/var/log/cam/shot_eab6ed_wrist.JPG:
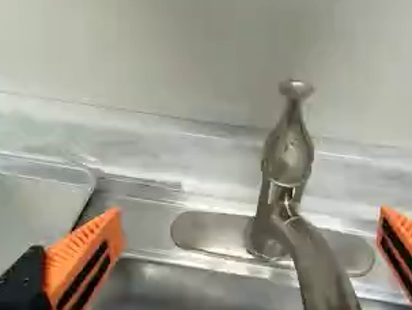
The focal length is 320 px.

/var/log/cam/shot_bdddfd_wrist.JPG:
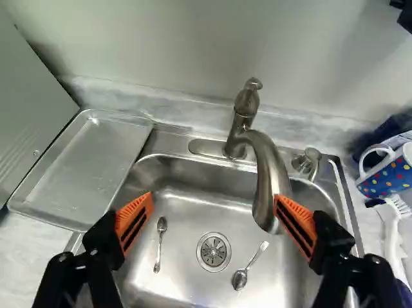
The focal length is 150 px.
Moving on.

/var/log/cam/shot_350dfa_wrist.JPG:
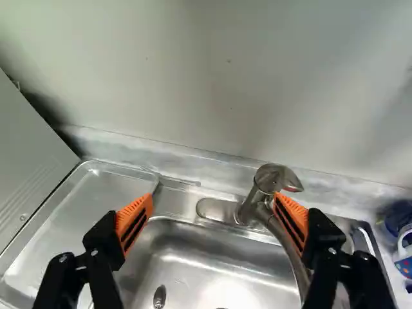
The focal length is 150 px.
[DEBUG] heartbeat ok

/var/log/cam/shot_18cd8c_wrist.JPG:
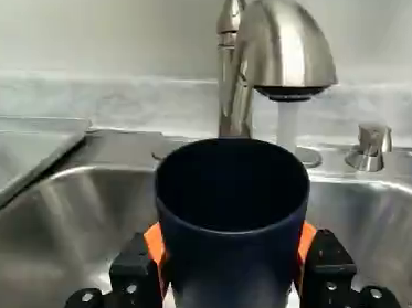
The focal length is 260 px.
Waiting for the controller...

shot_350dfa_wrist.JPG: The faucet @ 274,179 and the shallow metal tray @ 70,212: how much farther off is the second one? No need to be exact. 14 centimetres
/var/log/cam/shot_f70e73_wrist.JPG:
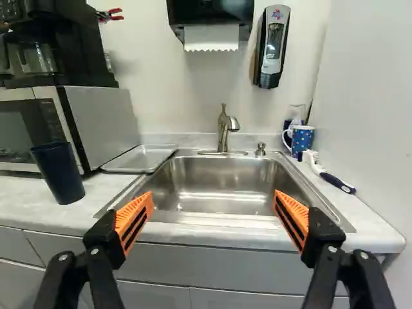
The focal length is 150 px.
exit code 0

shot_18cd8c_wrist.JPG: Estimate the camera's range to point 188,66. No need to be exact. 47 centimetres
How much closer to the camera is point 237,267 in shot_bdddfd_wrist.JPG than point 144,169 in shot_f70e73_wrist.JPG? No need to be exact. 11 centimetres
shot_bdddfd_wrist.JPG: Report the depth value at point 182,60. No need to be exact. 35 centimetres
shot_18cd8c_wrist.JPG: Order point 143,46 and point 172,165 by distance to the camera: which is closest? Point 172,165
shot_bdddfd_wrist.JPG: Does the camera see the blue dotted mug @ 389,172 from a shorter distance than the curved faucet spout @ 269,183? No
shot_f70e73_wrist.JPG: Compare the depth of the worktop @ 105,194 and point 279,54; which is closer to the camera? The worktop @ 105,194
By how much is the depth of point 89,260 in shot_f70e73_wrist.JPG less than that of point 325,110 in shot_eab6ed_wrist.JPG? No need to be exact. 28 centimetres
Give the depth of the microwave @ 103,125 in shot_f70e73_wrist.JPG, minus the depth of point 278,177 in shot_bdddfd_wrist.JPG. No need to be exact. 43 centimetres
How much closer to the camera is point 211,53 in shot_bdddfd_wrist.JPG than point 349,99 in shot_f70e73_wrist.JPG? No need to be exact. 16 centimetres
